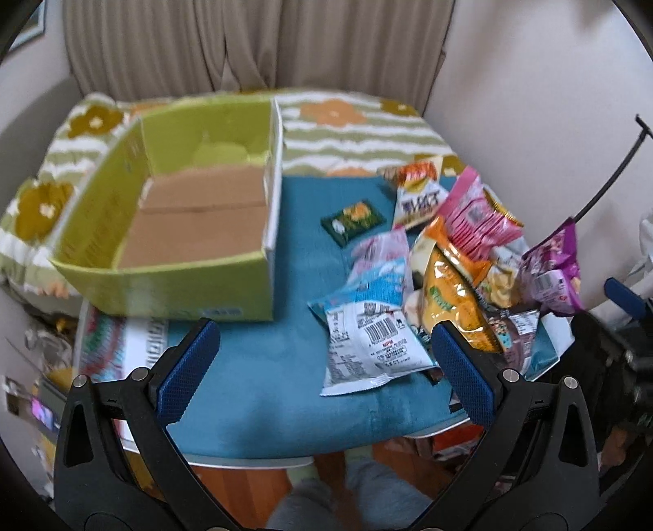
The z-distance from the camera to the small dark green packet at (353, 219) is 36.0cm.
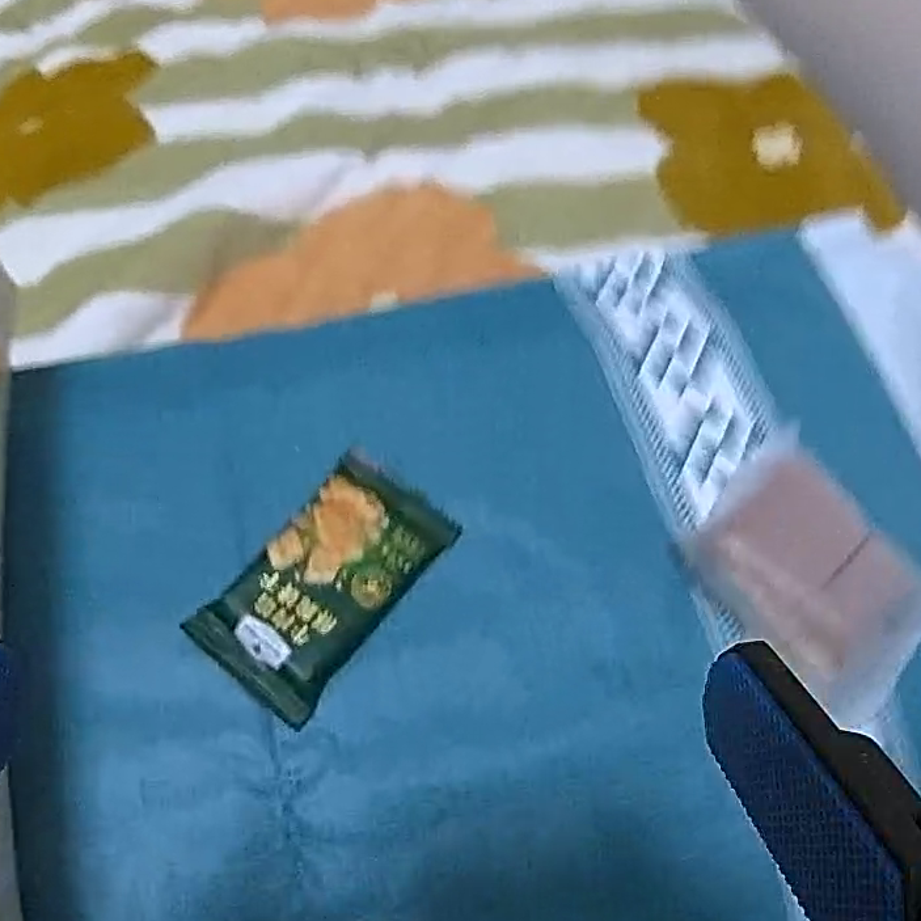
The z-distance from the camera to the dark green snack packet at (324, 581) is 26.6cm.
